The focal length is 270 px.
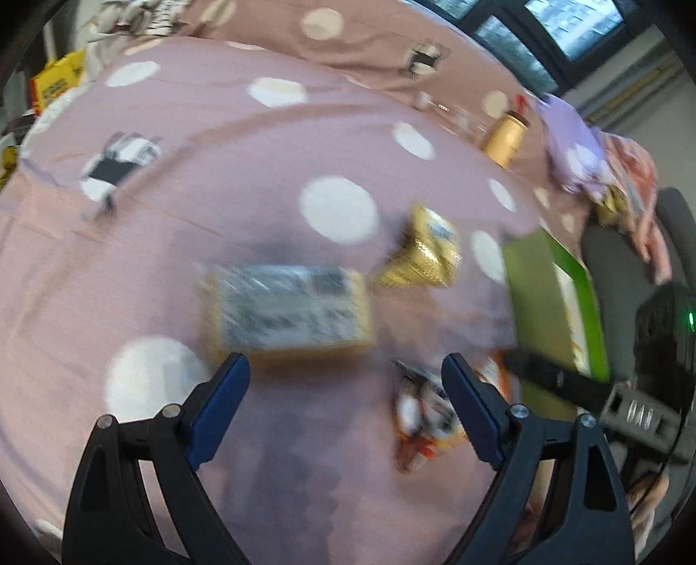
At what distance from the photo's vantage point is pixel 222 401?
0.081m

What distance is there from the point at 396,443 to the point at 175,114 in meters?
0.332

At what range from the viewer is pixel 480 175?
0.393m

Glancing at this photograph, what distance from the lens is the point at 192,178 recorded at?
0.163 meters

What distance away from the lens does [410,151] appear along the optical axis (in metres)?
0.310

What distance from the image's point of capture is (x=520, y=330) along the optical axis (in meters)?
0.267

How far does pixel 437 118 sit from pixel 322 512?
590 millimetres

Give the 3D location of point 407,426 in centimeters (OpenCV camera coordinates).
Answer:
(3.8, 9.3, 15.4)

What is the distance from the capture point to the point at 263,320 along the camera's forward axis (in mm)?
142

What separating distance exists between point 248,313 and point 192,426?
8.3cm

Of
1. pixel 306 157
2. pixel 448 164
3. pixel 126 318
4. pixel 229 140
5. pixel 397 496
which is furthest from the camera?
pixel 448 164

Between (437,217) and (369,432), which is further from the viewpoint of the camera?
(437,217)

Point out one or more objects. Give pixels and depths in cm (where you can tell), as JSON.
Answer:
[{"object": "yellow box", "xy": [57, 81]}, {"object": "rectangular yellow pack", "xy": [287, 313], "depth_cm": 15.0}, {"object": "blurred orange packet", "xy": [424, 417], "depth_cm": 14.7}, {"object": "clear bottle", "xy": [453, 113]}, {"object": "yellow bottle", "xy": [507, 139], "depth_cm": 44.9}, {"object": "purple cloth", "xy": [574, 152]}]

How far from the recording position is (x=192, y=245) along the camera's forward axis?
0.492 ft

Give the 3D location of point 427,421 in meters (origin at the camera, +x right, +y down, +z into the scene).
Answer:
(0.049, 0.085, 0.144)

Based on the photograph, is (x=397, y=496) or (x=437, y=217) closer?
(x=397, y=496)

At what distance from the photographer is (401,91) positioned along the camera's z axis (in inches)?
16.16

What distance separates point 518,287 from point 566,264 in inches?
6.04
